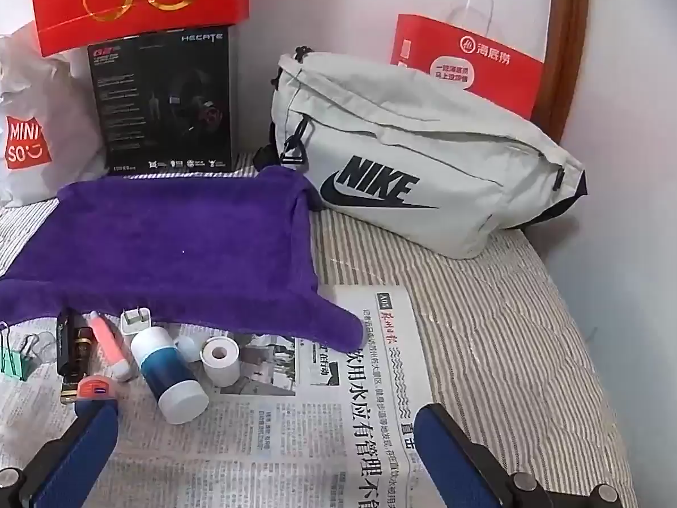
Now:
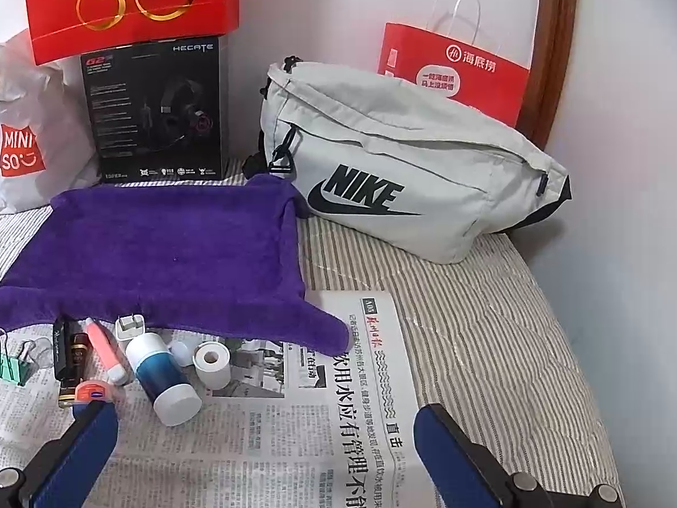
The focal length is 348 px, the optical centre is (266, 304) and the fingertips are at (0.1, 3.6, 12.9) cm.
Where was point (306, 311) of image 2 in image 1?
[319, 306]
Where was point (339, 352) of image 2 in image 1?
[353, 349]
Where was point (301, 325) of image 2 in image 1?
[312, 320]
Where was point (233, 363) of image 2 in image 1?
[242, 358]
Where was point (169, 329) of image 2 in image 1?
[176, 323]
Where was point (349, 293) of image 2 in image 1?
[363, 288]
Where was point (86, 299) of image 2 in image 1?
[91, 293]
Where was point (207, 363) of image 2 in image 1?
[215, 358]
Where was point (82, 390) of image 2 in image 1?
[85, 386]
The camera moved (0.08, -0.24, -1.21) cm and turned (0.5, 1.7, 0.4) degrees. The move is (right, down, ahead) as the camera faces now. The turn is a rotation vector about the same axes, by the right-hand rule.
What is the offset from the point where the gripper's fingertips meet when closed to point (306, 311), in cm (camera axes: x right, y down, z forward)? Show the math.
Match in image 1: (319, 306)
Lens distortion: small
Without the rotation = (319, 306) rotated by (-0.5, -1.7, -0.4) degrees = (309, 309)
Disparity in x = 309 − 306 = 3 px, too small to triangulate
Estimated depth ≈ 29.9 cm
Right of the camera = (x − centre x) × depth / focal length = (306 − 266) × 29.9 / 348 = 3.4 cm
Down from the camera = (y − centre y) × depth / focal length = (311 − 304) × 29.9 / 348 = 0.6 cm
From the fingertips = (right, down, depth) − fingertips = (3.4, 0.6, 29.9) − (0.1, 3.6, 12.9) = (3.3, -3.0, 17.0) cm
Would closing now pinch that exact spot? no
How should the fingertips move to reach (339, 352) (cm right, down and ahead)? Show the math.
Match in image 1: (353, 349)
Lens distortion: small
Without the rotation = (353, 349) rotated by (-0.5, -1.7, -0.4) degrees = (343, 351)
Disparity in x = 343 − 339 = 4 px, too small to triangulate
Estimated depth ≈ 30.3 cm
Right of the camera ≈ 6.5 cm
Down from the camera ≈ 4.3 cm
From the fingertips = (right, down, depth) − fingertips = (6.5, 4.3, 30.3) − (0.1, 3.6, 12.9) = (6.4, 0.7, 17.4) cm
Would closing now pinch that exact spot? no
